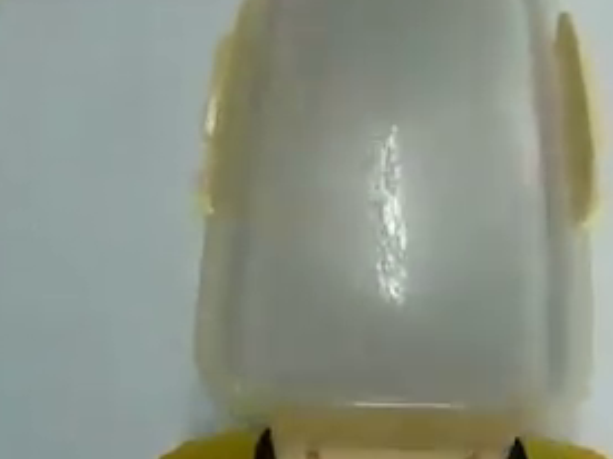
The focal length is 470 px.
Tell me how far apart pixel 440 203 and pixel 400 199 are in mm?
12

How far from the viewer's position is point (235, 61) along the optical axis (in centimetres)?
15.5

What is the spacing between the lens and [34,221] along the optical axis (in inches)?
6.16

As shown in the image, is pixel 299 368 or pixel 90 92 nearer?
pixel 299 368

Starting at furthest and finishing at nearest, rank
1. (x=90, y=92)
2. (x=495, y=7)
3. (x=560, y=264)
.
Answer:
(x=90, y=92)
(x=495, y=7)
(x=560, y=264)

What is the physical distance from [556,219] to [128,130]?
144 millimetres

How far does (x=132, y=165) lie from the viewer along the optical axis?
15.3cm

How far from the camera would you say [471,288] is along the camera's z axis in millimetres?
125

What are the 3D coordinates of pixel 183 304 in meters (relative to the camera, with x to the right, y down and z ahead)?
(-0.037, 0.022, 0.139)

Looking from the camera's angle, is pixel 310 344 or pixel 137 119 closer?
pixel 310 344

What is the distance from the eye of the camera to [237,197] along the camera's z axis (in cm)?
14.3

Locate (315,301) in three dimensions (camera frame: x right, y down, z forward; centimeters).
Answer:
(0.2, 2.0, 13.2)

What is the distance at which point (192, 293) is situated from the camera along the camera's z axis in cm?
13.9

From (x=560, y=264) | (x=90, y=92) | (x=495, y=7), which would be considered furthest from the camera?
(x=90, y=92)

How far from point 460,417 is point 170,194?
0.110 metres

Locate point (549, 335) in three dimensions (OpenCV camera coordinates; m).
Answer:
(0.067, 0.030, 0.118)

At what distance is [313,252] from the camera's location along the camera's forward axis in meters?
0.135

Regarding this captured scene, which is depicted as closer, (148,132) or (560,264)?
(560,264)

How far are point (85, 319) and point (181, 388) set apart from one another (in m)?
0.041

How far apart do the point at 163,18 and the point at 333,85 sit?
0.256 ft

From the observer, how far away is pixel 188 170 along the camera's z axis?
14.9cm

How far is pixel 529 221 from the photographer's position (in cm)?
12.7

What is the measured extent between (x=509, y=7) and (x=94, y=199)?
0.526 feet
